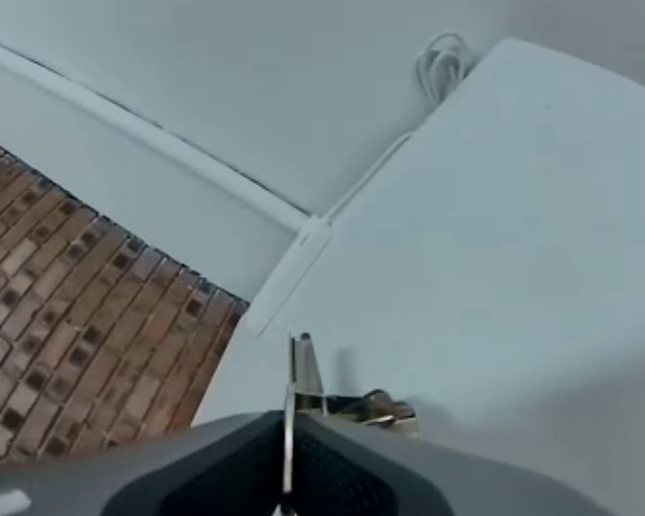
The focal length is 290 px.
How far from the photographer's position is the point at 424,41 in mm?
285

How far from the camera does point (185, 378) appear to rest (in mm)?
632

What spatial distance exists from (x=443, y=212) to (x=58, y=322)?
789mm

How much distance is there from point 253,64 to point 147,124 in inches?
9.07

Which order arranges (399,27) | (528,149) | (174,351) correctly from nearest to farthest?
(528,149)
(399,27)
(174,351)

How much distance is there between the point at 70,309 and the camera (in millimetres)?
545

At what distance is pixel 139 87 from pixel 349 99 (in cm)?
34.7

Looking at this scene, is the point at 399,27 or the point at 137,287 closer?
the point at 399,27

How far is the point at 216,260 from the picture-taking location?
0.704 m

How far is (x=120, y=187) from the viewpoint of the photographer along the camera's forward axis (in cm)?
58.3

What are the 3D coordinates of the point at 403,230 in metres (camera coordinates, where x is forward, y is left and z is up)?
(0.256, -0.072, 0.025)

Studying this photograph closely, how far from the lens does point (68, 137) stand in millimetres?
497

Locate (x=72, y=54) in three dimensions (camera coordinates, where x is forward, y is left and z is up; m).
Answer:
(0.352, 0.435, 0.374)

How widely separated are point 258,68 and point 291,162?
0.490 feet

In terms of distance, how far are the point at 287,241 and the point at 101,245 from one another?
52.8 cm

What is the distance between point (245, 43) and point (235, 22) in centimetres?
3.0

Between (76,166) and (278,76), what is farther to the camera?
(76,166)

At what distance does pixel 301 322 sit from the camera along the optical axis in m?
0.341

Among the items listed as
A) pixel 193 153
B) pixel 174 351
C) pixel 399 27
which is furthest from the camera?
pixel 174 351

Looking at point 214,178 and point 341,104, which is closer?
point 341,104

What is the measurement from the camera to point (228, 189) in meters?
0.489

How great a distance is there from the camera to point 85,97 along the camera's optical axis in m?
0.399

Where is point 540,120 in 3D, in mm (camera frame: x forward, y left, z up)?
(163, -145, 91)
